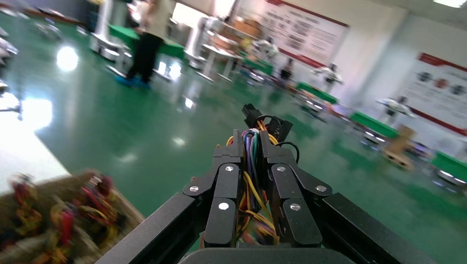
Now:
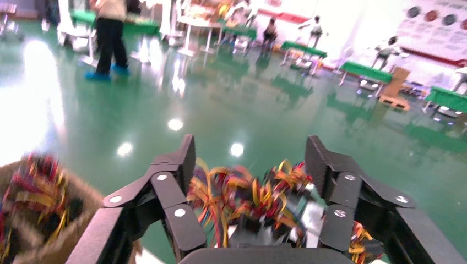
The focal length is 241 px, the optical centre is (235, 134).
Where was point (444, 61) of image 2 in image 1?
[449, 128]
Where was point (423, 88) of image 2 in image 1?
[429, 151]
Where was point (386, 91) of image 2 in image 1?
[391, 146]
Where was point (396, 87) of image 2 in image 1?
[401, 144]
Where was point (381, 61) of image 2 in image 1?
[387, 117]
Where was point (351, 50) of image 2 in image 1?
[360, 101]
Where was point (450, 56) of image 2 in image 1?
[455, 124]
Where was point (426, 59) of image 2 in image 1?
[432, 123]
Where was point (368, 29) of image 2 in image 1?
[380, 84]
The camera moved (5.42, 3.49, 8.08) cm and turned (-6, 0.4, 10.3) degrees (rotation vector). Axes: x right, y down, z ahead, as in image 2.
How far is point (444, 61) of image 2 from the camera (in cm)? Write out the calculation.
Match in image 1: (449, 128)
Lens distortion: small
With the camera's turn undone = (449, 128) rotated by (6, -0.4, -10.3) degrees = (443, 64)
Shift in y = 64 - 61 = 3 px, too small to triangulate
Depth by eye ≈ 475.8 cm
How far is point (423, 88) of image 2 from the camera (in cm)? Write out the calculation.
Match in image 1: (429, 151)
Lens distortion: small
With the camera's turn undone = (429, 151) rotated by (6, -0.4, -10.3) degrees = (425, 91)
Shift in y = 91 - 88 = 3 px, too small to triangulate
Depth by eye ≈ 501.7 cm
